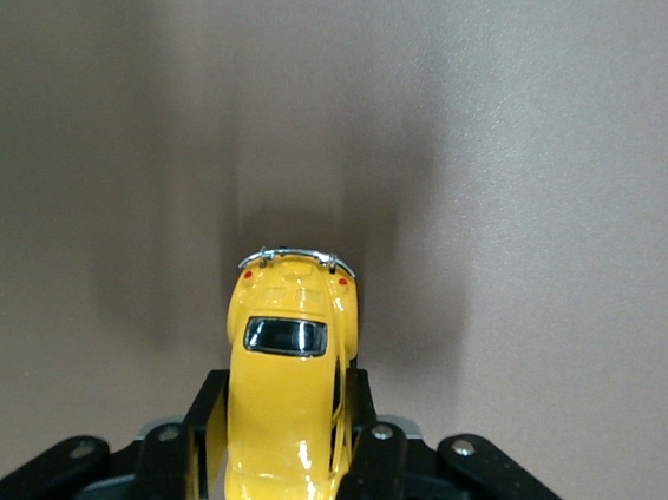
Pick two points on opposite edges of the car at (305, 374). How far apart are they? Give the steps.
True size ≈ 3.6 cm
Edge pixels: (231, 373), (345, 375)
Apparent size = √((345 - 231)² + (375 - 373)²) = 114 px
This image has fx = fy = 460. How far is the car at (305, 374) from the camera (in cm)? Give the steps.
Depth = focal length × true size / apparent size = 460 × 3.6 / 114 = 14.5 cm
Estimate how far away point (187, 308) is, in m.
0.179
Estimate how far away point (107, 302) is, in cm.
18.3
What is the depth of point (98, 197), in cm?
17.5
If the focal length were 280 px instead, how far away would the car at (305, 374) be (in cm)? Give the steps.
Depth = focal length × true size / apparent size = 280 × 3.6 / 114 = 8.8 cm
